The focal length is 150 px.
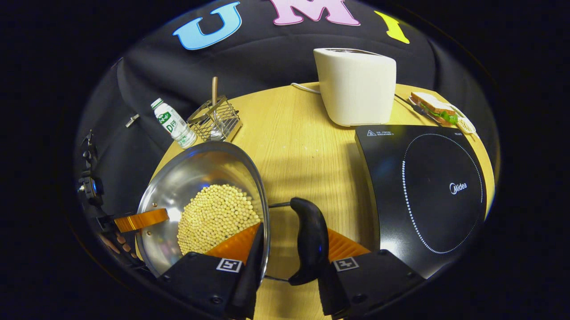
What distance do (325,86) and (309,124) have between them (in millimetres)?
99

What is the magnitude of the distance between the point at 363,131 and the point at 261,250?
201mm

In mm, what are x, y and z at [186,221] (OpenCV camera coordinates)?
(-172, 112, 186)

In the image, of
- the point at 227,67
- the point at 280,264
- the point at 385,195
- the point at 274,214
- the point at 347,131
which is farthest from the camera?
the point at 227,67

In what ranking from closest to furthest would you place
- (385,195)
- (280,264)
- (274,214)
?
(385,195), (280,264), (274,214)

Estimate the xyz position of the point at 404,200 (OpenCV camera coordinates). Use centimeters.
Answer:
(12.1, 4.2, 10.5)

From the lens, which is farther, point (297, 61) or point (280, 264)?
point (297, 61)

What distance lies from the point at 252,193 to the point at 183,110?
2.458 ft

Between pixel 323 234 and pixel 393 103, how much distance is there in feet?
1.331

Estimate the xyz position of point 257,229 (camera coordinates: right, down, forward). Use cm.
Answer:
(-2.6, 6.8, 11.8)

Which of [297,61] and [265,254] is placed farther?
[297,61]

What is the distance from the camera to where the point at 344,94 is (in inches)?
7.63

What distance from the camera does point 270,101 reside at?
0.413 m

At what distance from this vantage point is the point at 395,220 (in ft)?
0.320

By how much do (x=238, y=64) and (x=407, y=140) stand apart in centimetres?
65.3

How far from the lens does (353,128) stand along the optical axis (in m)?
0.252

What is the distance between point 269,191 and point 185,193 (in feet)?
0.522

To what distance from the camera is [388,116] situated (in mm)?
210

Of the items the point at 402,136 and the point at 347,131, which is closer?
the point at 402,136

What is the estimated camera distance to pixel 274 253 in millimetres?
150

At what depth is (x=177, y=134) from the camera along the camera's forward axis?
32.4 centimetres

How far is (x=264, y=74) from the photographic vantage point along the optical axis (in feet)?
1.649

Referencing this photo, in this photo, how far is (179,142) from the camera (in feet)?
1.135
